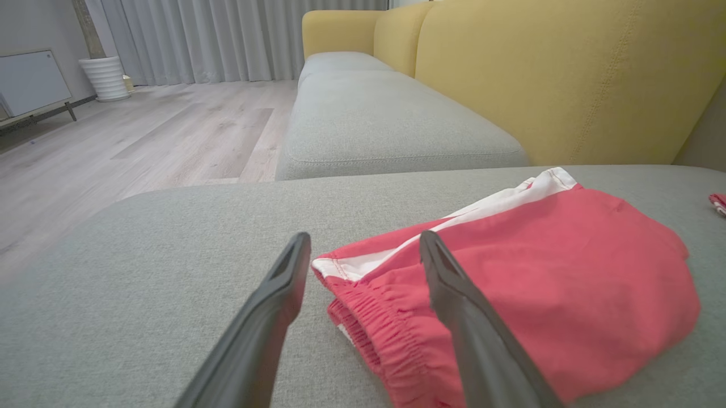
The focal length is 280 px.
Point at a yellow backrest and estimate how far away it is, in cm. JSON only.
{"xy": [591, 75], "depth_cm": 50.2}
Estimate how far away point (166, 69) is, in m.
3.10
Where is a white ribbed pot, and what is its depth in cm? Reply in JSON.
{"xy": [102, 68], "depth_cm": 236.5}
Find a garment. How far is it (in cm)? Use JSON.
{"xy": [573, 264], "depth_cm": 20.9}
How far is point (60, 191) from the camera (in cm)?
110.7
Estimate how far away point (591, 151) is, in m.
0.55
